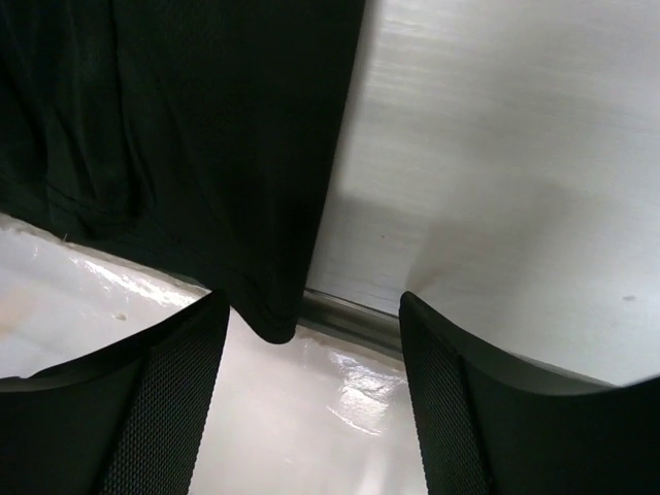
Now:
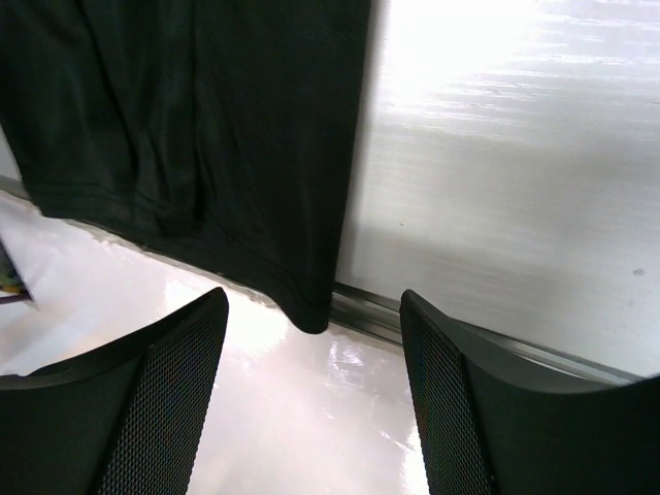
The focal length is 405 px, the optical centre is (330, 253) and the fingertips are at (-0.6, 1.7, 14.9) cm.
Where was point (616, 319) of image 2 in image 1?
[597, 336]
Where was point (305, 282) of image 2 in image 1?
[270, 291]
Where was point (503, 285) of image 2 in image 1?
[486, 299]
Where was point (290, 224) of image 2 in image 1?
[251, 229]
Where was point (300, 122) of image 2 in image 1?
[266, 116]
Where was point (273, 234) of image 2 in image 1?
[230, 238]
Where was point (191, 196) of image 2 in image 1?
[122, 193]
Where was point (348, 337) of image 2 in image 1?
[315, 340]
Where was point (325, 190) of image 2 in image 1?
[297, 196]
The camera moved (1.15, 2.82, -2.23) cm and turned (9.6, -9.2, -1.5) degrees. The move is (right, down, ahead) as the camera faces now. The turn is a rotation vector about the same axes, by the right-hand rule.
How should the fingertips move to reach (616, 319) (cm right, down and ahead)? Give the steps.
Same point in image 1: (597, 336)
Lens distortion: small
Without the rotation = (597, 336) rotated by (-9.6, 9.2, 1.5) degrees = (719, 437)
Disparity in y = 437 - 319 = 118 px
Pixels from centre = 437 - 253 = 184 px
Depth = (focal length * move down - pixels from centre * move ahead) / disparity = (405 * 2.82 - 184 * (-2.23)) / 118 = (1142.1 - (-410.32)) / 118 = 1552.42 / 118 = 13.2 cm
Right of the camera ~ 9.5 cm
Down from the camera ~ 2.1 cm
Offset = (right, down, depth) - fingertips = (9.5, 2.1, 13.2) - (-0.6, 1.7, 14.9) = (10.1, 0.4, -1.7) cm
Would closing now pinch that exact spot? no
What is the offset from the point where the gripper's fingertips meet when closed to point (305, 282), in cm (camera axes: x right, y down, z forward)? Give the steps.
Same point in image 1: (270, 291)
Lens distortion: small
Without the rotation = (270, 291) rotated by (-9.6, 9.2, 1.5) degrees = (333, 360)
Disparity in y = 360 - 282 = 78 px
Pixels from centre = 360 - 253 = 107 px
Depth = (focal length * move down - pixels from centre * move ahead) / disparity = (405 * 2.82 - 107 * (-2.23)) / 78 = (1142.1 - (-238.61)) / 78 = 1380.71 / 78 = 17.7 cm
Right of the camera = (x - centre x) * depth / focal length = (305 - 330) * 17.7 / 405 = -1.1 cm
Down from the camera = (y - centre y) * depth / focal length = (282 - 253) * 17.7 / 405 = 1.3 cm
Offset = (right, down, depth) - fingertips = (-1.1, 1.3, 17.7) - (-0.6, 1.7, 14.9) = (-0.5, -0.4, 2.8) cm
Would closing now pinch that exact spot? no
